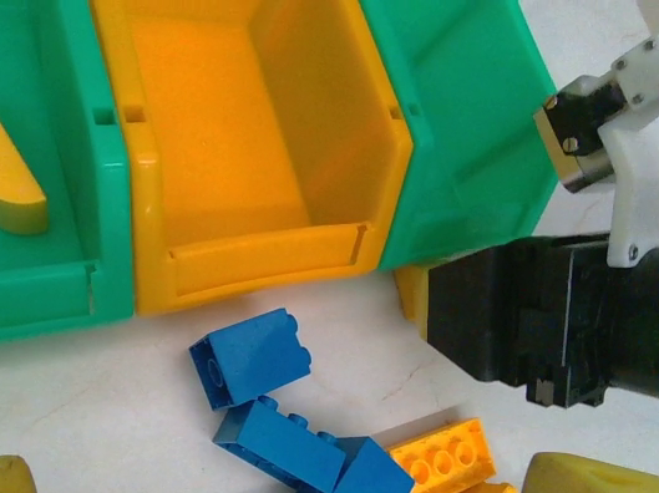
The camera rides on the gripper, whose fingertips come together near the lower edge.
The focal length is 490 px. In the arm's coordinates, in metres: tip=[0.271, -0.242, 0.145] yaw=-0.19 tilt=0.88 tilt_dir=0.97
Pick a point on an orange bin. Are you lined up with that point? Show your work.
Orange bin: at (264, 130)
Going straight down, the gripper lands at: (146, 474)
Gap right in the picture ~ 0.051 m
Gap up in the picture ~ 0.182 m
Picture right, in the arm's axes = (cos(yaw), sin(yaw)) = (cos(-0.19), sin(-0.19)) = (0.982, -0.189)
Picture up, in the arm's axes = (-sin(yaw), cos(yaw)) = (0.189, 0.982)
Move = gap right * picture right + gap up * picture up = 0.051 * (0.982, -0.189) + 0.182 * (0.189, 0.982) = (0.084, 0.169) m
New position = tip + move = (0.271, -0.242) + (0.084, 0.169) = (0.355, -0.073) m
Length of the move = sqrt(0.084**2 + 0.169**2) = 0.189 m
Lined up (within 0.02 m)? 0.189 >= 0.02, so no
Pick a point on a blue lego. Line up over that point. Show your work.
Blue lego: at (251, 357)
Going straight down, the gripper lands at: (146, 474)
Gap right in the picture ~ 0.034 m
Gap up in the picture ~ 0.046 m
Picture right, in the arm's axes = (cos(yaw), sin(yaw)) = (cos(-0.19), sin(-0.19)) = (0.982, -0.189)
Picture up, in the arm's axes = (-sin(yaw), cos(yaw)) = (0.189, 0.982)
Move = gap right * picture right + gap up * picture up = 0.034 * (0.982, -0.189) + 0.046 * (0.189, 0.982) = (0.042, 0.039) m
New position = tip + move = (0.271, -0.242) + (0.042, 0.039) = (0.313, -0.203) m
Length of the move = sqrt(0.042**2 + 0.039**2) = 0.057 m
Lined up before the move (within 0.02 m)? 0.057 >= 0.02, so no
